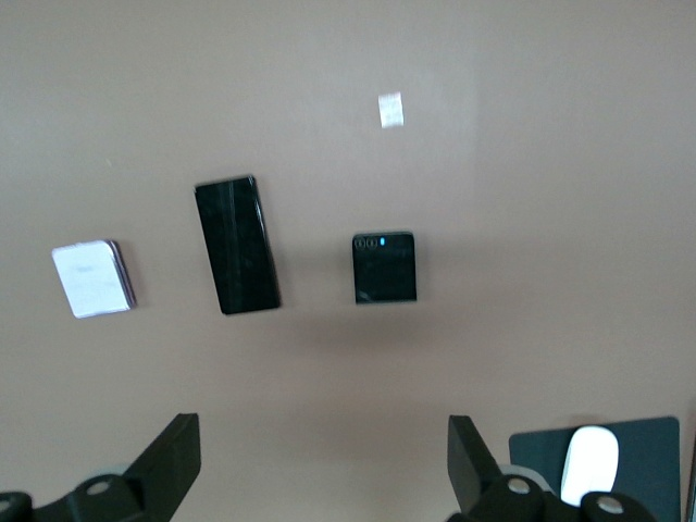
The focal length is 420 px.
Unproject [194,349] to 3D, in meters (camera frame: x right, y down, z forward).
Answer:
(-0.198, 0.106, 0.530)

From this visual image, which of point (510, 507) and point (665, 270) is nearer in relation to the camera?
point (510, 507)

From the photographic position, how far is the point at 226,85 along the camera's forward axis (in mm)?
456

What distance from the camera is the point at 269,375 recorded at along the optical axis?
1.747 feet

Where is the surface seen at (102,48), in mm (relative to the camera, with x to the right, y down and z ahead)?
(-270, -236, 454)

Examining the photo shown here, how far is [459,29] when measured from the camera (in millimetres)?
432

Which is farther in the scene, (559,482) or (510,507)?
(559,482)

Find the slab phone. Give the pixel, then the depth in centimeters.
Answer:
(237,247), 48.9 centimeters

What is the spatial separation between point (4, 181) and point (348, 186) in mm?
407

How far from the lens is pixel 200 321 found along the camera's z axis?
52.1 centimetres

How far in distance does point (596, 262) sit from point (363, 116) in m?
0.311

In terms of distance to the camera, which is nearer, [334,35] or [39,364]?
[334,35]

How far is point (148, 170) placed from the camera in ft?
1.581

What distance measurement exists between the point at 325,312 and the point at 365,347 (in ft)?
0.215

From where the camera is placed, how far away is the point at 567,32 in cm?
42.7

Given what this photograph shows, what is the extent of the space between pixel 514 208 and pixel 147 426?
0.541m

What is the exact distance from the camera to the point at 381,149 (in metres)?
0.464

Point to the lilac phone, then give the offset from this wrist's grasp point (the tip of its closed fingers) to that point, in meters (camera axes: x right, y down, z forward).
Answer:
(91, 278), offset (-0.301, -0.046, 0.337)

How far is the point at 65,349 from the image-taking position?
21.24 inches

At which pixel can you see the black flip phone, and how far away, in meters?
(384, 268), 0.479 meters
